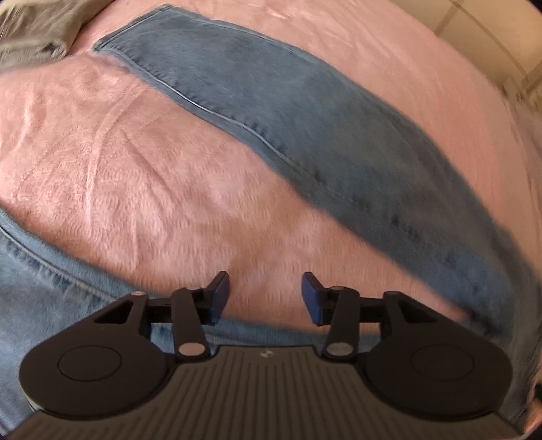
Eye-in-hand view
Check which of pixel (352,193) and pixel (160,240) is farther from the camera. Pixel (352,193)
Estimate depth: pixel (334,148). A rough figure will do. 22cm
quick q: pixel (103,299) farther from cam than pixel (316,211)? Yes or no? No
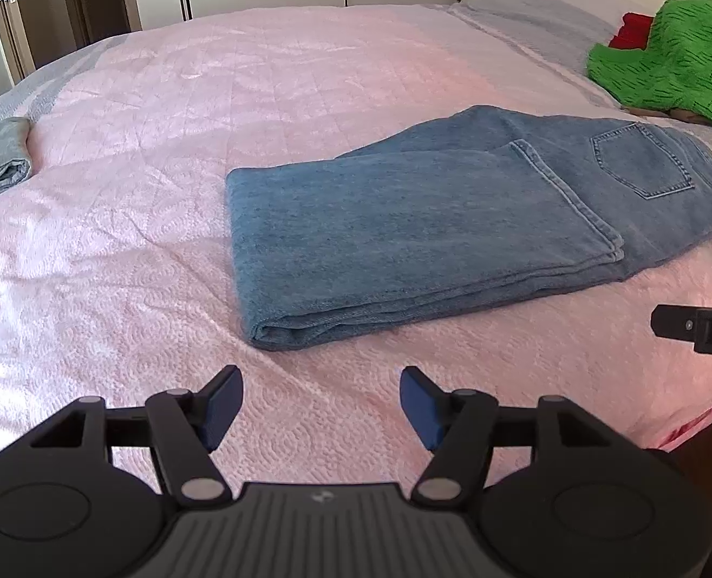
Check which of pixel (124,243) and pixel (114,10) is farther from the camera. Pixel (114,10)
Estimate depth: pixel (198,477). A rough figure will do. 6cm
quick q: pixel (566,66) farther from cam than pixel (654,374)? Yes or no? Yes
